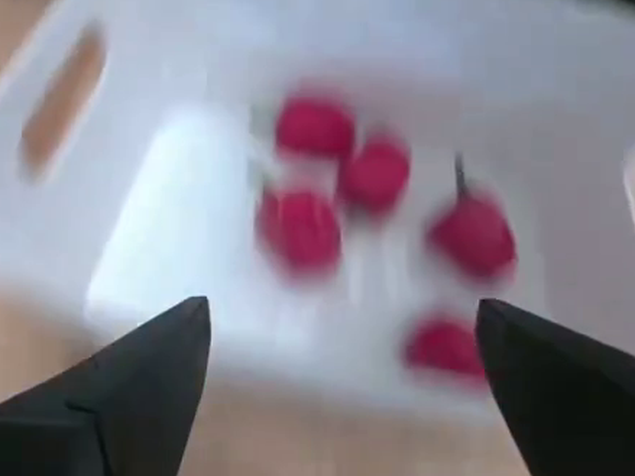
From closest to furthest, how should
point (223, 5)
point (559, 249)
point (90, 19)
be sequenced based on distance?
point (90, 19)
point (223, 5)
point (559, 249)

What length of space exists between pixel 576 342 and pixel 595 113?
13.7cm

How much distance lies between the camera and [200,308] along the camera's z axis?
0.319 ft

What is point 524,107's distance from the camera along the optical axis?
205 mm

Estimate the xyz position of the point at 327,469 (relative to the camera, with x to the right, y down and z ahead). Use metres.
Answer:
(0.003, 0.074, 0.150)

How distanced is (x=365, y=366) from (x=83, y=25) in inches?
5.69

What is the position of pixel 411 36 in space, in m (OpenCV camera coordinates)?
(0.037, -0.079, 0.185)

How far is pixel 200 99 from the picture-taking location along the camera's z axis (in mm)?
206

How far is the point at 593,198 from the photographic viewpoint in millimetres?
184

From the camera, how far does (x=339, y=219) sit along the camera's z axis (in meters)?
0.196

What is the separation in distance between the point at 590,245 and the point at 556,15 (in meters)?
0.086

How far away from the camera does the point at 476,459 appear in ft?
0.517

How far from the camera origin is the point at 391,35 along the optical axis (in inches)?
7.25

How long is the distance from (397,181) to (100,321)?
0.128 metres

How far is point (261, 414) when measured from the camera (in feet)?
0.509

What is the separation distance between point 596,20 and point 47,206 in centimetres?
19.7

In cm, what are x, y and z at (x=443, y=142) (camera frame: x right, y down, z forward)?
(6.0, -4.5, 22.6)

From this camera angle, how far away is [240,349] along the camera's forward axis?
0.165m

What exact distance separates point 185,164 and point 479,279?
133 mm

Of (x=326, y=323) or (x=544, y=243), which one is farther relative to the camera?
(x=544, y=243)

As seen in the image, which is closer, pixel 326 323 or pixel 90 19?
pixel 90 19

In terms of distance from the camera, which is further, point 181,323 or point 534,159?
point 534,159

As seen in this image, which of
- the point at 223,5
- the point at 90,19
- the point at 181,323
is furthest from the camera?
the point at 223,5
